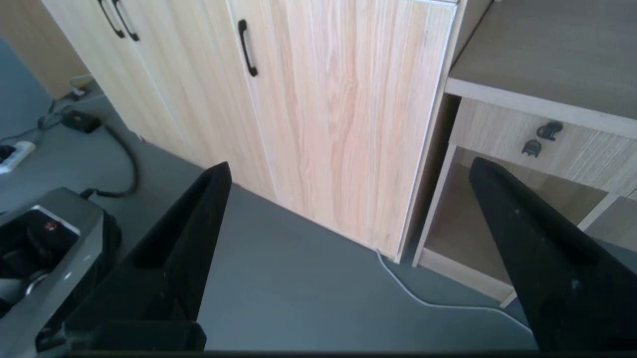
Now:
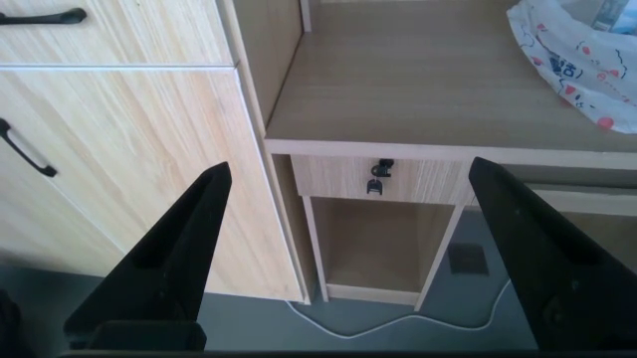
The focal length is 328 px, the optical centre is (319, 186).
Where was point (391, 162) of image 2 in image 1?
[560, 127]
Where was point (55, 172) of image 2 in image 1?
[256, 73]
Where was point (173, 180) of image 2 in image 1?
[346, 101]
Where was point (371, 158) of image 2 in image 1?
[543, 118]
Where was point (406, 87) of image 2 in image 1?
[595, 64]
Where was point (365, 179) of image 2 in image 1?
[524, 139]
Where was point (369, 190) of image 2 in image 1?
[525, 150]
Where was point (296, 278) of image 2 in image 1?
[401, 230]
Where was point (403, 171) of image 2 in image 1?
[569, 140]
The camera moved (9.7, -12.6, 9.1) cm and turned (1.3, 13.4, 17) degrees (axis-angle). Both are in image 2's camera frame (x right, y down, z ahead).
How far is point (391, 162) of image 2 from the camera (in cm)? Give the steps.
Match in image 1: (560, 127)
Lens distortion: small
Without the rotation = (560, 127) rotated by (-1.3, -13.4, -17) degrees = (436, 92)
Parallax in y = 92 - 162 = -70 px
Pixels from centre = 92 - 186 = -94 px
Depth = (focal length * move down - pixels from centre * move ahead) / parallax = (328 * (-12.6) - (-94) * 9.1) / (-70) = (-4132.8 - (-855.4)) / (-70) = -3277.4 / (-70) = 46.8 cm
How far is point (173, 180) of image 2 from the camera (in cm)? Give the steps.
Match in image 1: (346, 101)
Lens distortion: small
Without the rotation = (346, 101) rotated by (-1.3, -13.4, -17) degrees = (245, 115)
Parallax in x = 245 - 173 = 72 px
Pixels from centre = 245 - 319 = -74 px
Depth = (focal length * move right - pixels from centre * move ahead) / parallax = (328 * 9.7 - (-74) * 9.1) / 72 = (3181.6 - (-673.4)) / 72 = 3855 / 72 = 53.5 cm
